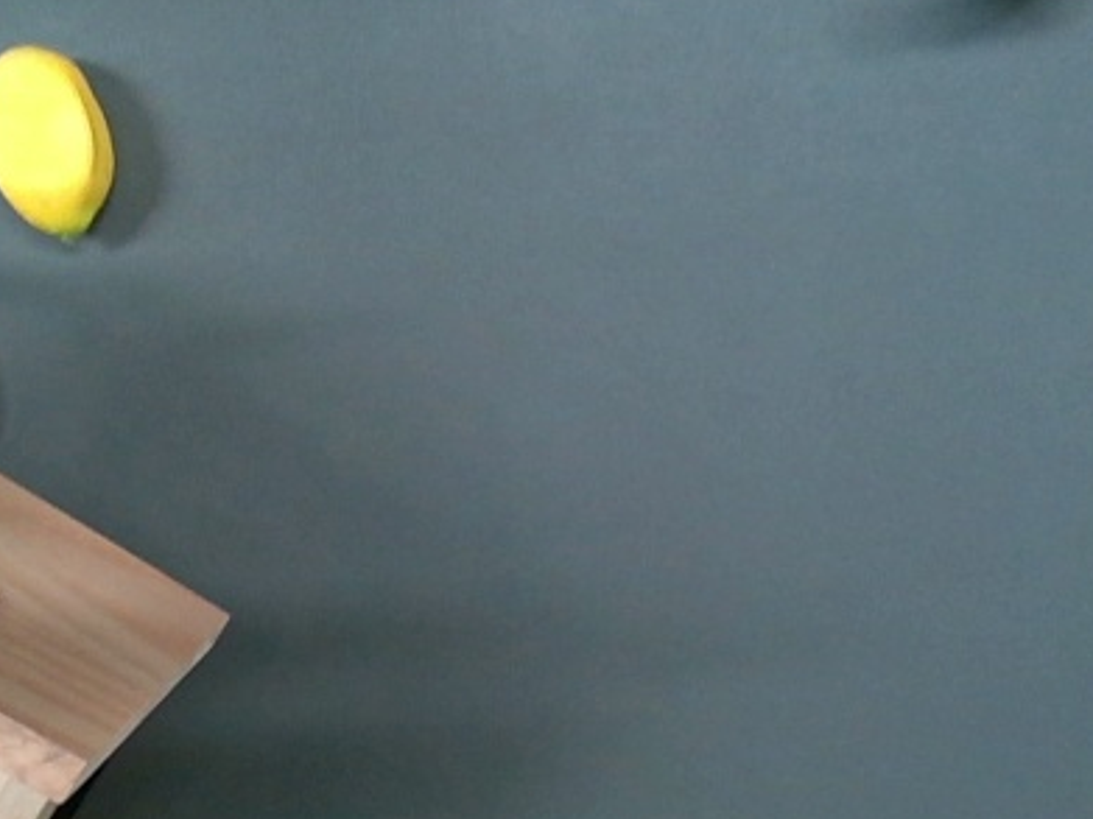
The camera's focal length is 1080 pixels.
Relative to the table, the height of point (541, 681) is 0 millimetres.
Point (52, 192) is 42 millimetres above the table.
